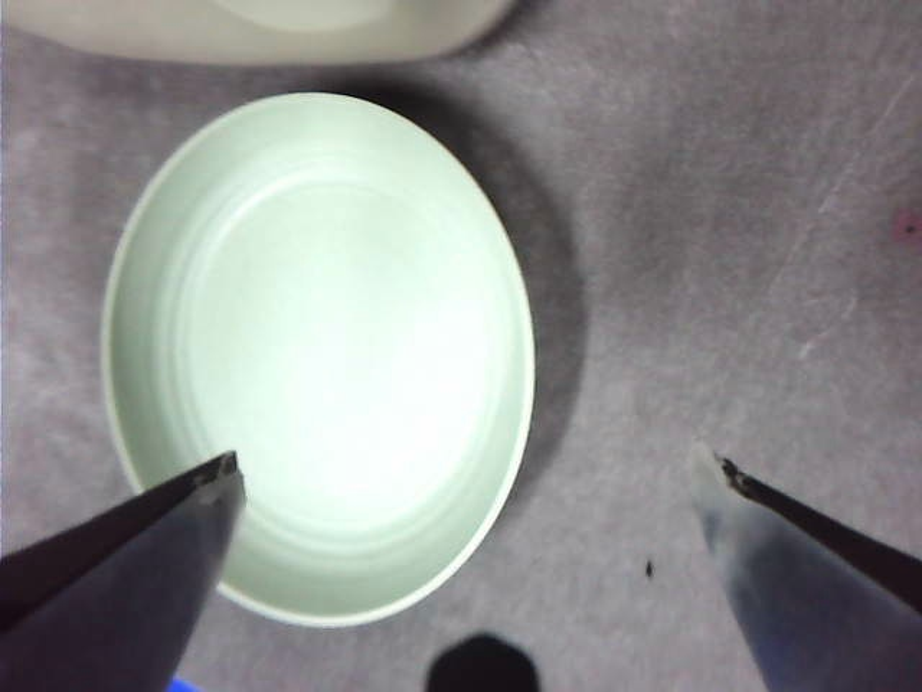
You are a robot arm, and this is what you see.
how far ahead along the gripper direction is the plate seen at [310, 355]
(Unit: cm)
Approx. 13.2 centimeters.

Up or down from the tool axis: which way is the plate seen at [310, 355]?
Down.

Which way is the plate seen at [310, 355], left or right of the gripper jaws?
Left.

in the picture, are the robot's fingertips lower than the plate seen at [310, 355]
Yes.

